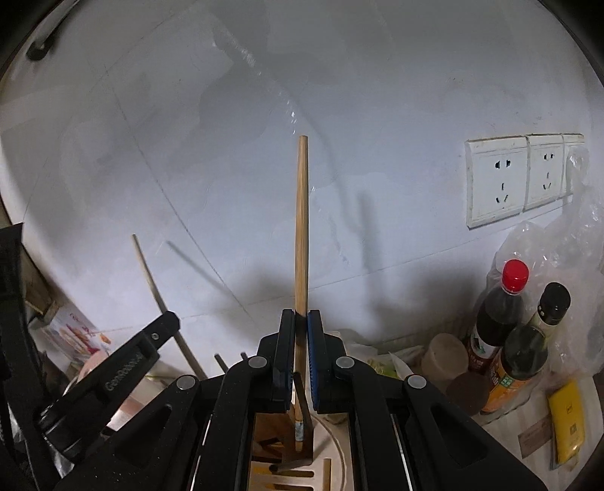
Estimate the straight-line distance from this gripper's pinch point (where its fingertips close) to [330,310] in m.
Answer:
0.14

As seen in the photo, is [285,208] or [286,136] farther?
[285,208]

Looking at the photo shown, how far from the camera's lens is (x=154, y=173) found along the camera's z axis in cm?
16.6

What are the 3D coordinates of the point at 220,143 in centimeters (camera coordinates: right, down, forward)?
(-6.1, -8.5, 15.5)

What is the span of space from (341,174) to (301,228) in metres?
0.07

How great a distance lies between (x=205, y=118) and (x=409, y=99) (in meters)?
0.15

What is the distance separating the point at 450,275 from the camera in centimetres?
22.8

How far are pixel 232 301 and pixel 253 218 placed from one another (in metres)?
0.11

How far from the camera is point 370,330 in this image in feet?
0.94

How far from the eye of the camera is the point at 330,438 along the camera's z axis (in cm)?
14.0

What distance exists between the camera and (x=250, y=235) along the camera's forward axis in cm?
20.5

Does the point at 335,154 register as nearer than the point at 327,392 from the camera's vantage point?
No

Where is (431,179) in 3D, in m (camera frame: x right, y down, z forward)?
(0.109, -0.064, 0.166)

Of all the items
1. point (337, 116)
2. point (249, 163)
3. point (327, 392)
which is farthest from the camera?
point (249, 163)

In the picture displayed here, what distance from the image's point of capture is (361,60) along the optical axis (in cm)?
11.5

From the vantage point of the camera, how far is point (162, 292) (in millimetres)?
254

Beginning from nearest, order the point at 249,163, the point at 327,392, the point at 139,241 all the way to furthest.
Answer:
the point at 327,392, the point at 249,163, the point at 139,241

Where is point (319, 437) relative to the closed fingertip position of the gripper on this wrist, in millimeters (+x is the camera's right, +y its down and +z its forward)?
(13, 106, 13)

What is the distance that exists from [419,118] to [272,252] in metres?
0.17

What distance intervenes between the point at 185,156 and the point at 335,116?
0.392ft

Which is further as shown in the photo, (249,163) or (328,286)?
(328,286)

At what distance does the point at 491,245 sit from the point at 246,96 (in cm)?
28.4

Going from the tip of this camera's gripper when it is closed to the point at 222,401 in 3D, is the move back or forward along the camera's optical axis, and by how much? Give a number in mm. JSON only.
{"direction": "back", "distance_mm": 71}

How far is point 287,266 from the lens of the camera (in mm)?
225

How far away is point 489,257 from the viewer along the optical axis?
0.697ft

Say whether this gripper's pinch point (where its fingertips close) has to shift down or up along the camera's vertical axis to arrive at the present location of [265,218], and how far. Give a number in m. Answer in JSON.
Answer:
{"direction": "up", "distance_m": 0.068}

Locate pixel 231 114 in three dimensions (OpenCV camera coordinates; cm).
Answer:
(-5.0, -10.2, 14.1)
